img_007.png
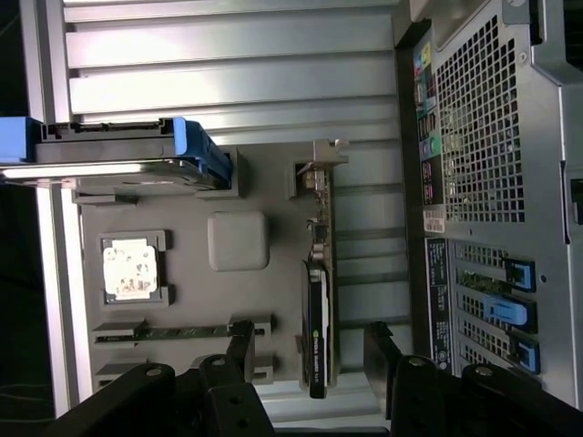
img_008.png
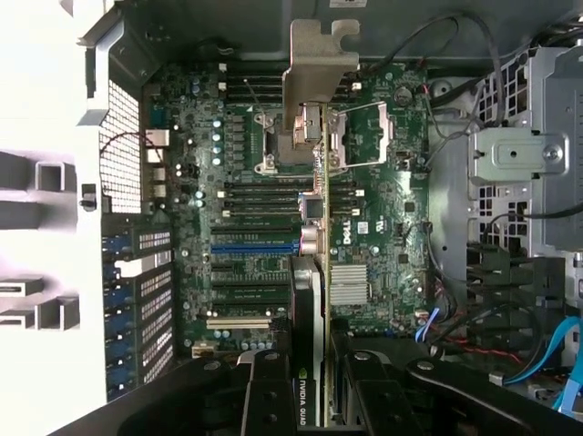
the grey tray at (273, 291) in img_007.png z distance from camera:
31.4 centimeters
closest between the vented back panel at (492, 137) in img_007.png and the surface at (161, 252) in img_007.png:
The vented back panel at (492, 137) in img_007.png
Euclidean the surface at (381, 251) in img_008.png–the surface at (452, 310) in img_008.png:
10.7 centimeters
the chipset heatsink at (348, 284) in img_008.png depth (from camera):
39.8 centimeters
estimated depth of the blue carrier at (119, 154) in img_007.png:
16.1 centimeters
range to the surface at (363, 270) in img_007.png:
31.9 centimeters
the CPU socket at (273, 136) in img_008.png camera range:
39.5 centimeters
